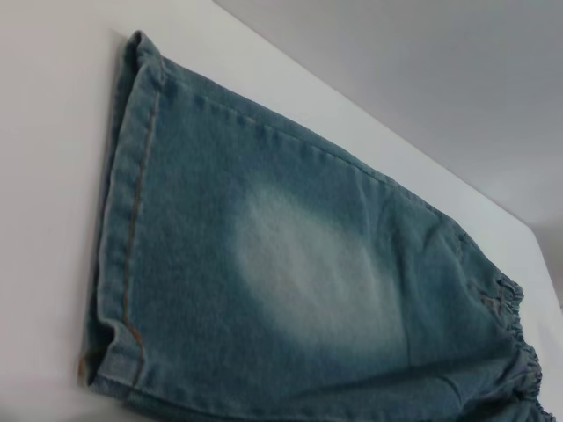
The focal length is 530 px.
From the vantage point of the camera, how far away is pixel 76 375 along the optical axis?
206 millimetres

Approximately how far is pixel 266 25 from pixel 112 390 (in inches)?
11.50

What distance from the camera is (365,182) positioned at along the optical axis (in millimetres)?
450

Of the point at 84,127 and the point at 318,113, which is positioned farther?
the point at 318,113

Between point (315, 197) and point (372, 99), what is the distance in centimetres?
15.7

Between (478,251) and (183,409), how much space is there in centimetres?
43.5

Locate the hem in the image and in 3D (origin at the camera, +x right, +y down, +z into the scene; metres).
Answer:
(128, 211), at (-0.068, -0.001, 0.251)

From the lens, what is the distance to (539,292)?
0.735 meters

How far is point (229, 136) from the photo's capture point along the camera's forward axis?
1.088 feet

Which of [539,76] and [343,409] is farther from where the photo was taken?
[539,76]

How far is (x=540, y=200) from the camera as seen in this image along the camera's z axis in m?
0.723

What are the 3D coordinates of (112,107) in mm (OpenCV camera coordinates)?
(-82, -54, 272)

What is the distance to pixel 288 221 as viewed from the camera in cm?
34.8

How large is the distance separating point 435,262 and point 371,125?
0.141 metres

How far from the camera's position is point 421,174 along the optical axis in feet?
1.850

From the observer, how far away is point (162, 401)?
0.227 m

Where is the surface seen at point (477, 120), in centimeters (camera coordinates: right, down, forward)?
(19.9, -9.2, 53.4)

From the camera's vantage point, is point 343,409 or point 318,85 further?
point 318,85
